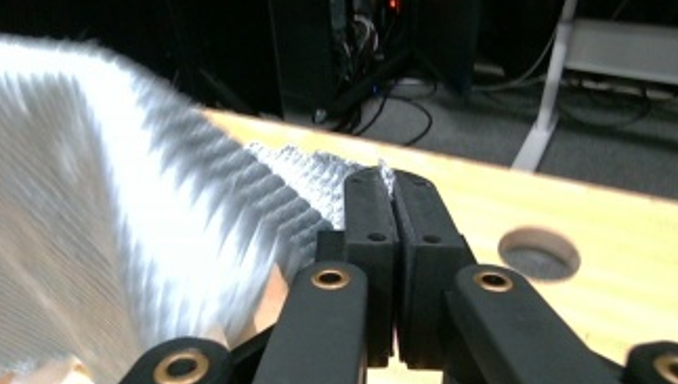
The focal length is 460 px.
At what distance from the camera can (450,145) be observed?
1535mm

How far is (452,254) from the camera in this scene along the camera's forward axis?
78mm

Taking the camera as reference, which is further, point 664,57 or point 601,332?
point 664,57

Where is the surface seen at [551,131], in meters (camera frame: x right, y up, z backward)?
(0.696, 0.199, -1.479)

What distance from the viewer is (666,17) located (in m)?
1.437

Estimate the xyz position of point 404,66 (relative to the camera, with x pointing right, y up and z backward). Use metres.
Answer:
(0.278, 0.536, -1.938)

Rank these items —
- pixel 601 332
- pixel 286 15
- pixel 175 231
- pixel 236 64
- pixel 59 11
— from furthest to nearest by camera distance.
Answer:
pixel 236 64
pixel 286 15
pixel 59 11
pixel 601 332
pixel 175 231

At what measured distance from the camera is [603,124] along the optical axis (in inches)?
60.19

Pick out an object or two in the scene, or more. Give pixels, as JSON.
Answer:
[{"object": "cloth", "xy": [30, 215]}]

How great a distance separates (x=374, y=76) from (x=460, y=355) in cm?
175.2

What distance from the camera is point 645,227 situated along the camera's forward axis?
0.300 m

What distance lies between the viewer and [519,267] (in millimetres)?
283

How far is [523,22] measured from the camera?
5.518 ft

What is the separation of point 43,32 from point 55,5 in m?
0.079

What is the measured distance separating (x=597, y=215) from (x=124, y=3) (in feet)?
4.626

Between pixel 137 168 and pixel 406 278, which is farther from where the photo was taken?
pixel 137 168

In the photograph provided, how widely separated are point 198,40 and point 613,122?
1.412 metres

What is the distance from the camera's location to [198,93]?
1.507 m
